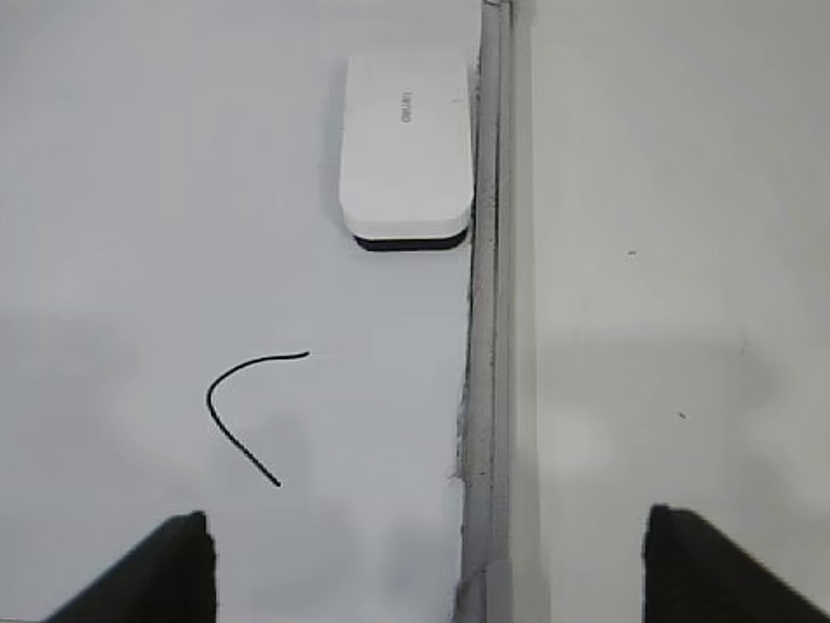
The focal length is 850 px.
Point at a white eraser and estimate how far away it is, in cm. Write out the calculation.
Pixel: (407, 178)
Endpoints: (342, 149), (471, 149)
Size in the image = 471 - 342 = 129 px
True size ~ 6.1 cm
Depth = focal length * true size / size in the image = 850 * 6.1 / 129 = 40.2 cm
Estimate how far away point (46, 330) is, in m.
0.379
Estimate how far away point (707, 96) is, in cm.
47.2
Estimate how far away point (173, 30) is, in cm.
50.5
